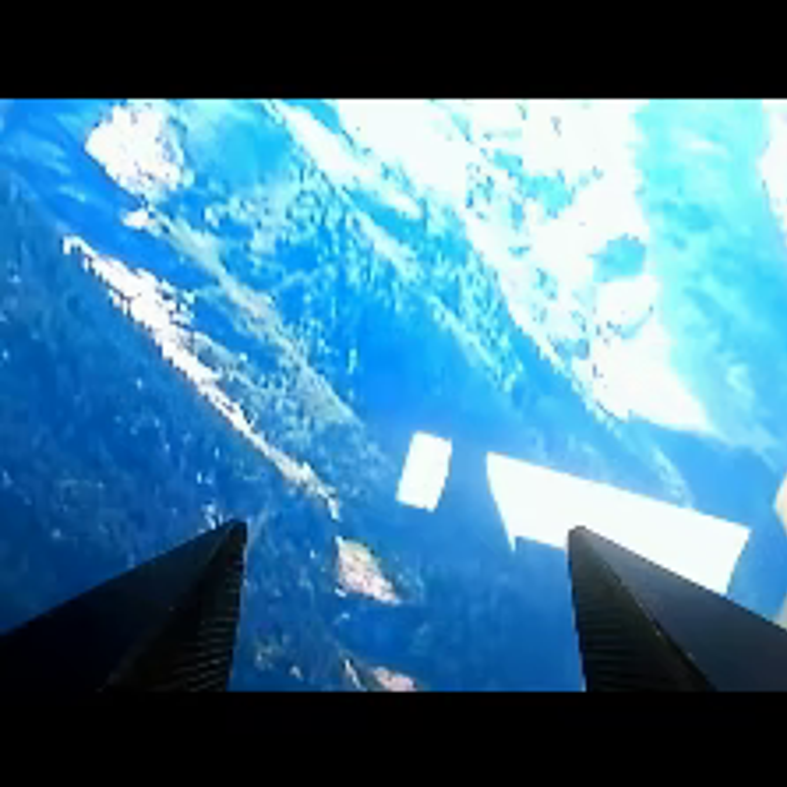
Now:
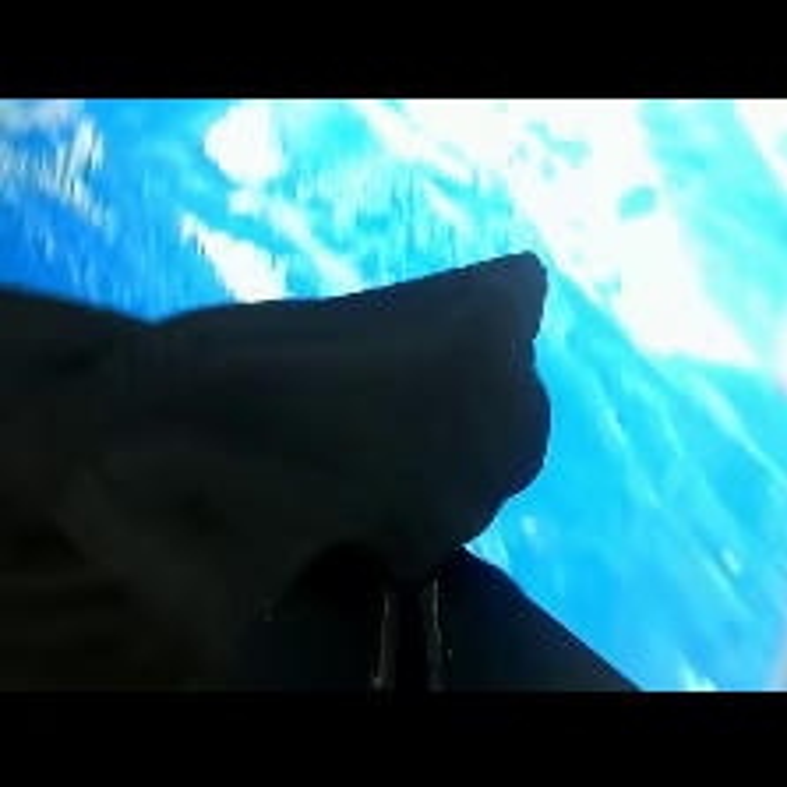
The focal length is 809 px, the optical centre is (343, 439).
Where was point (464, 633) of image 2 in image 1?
on the gripper
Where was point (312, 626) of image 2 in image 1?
on the gripper
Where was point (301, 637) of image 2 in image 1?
on the gripper
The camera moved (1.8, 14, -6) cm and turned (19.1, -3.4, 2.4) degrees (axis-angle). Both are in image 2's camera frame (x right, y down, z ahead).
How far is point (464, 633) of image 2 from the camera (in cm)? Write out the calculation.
In image 1: it moves with the camera, so can't triangulate
Estimated depth ≈ 12.2 cm
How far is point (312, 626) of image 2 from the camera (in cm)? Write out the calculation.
In image 1: it moves with the camera, so can't triangulate
Estimated depth ≈ 12.1 cm
